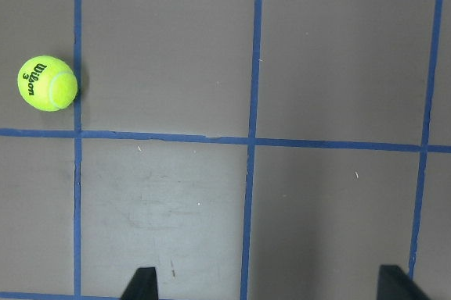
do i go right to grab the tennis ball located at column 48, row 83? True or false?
false
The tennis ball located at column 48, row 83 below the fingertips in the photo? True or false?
false
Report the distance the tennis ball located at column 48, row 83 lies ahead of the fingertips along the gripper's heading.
about 30.3 cm
